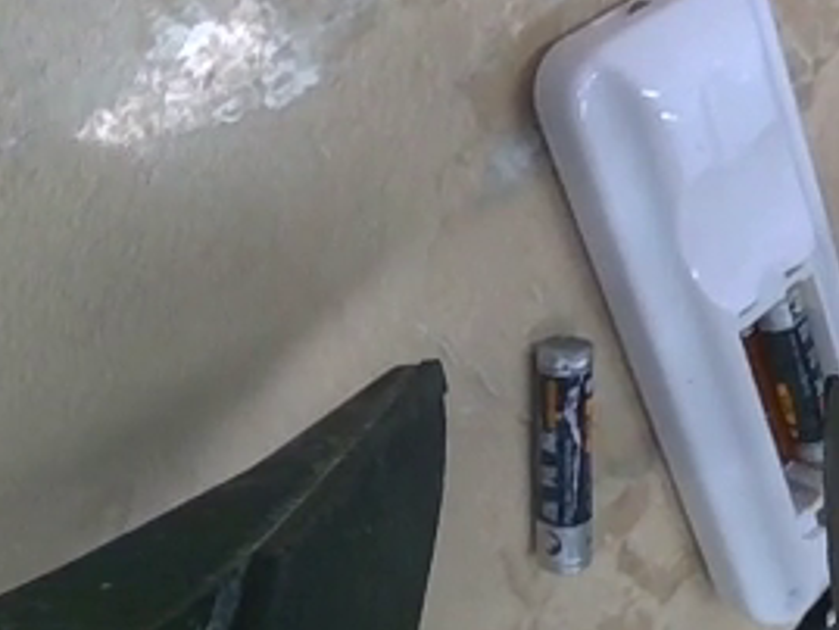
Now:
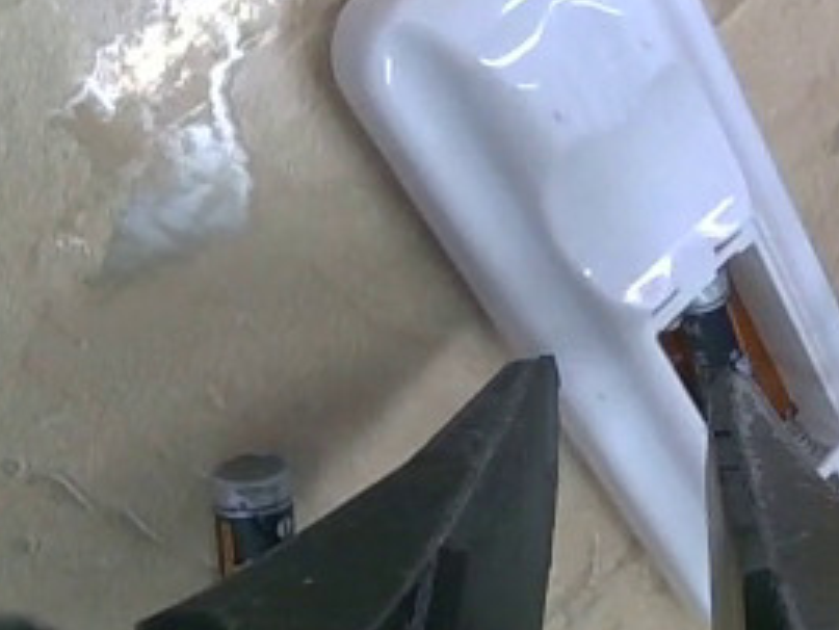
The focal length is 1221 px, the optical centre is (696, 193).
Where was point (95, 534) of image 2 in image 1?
[462, 388]
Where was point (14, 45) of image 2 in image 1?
[440, 31]
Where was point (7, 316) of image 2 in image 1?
[423, 222]
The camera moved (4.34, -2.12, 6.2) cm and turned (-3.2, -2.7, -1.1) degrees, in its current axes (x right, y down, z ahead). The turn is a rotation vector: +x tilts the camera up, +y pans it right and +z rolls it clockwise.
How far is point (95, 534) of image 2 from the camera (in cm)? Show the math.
Match in image 1: (462, 388)
Lens distortion: small
With the camera's turn undone = (462, 388) rotated by (3.2, 2.7, 1.1) degrees = (520, 313)
Disparity in x = 520 − 95 = 425 px
Pixels from centre = 520 − 696 = -176 px
Depth = (focal length × move right − pixels from centre × move ahead) ÷ disparity = (1221 × 4.34 − (-176) × 6.2) ÷ 425 = (5299.14 − (-1091.2)) ÷ 425 = 6390.34 ÷ 425 = 15.0 cm
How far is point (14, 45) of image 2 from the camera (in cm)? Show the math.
Match in image 1: (440, 31)
Lens distortion: too large to triangulate
Depth ≈ 13.1 cm
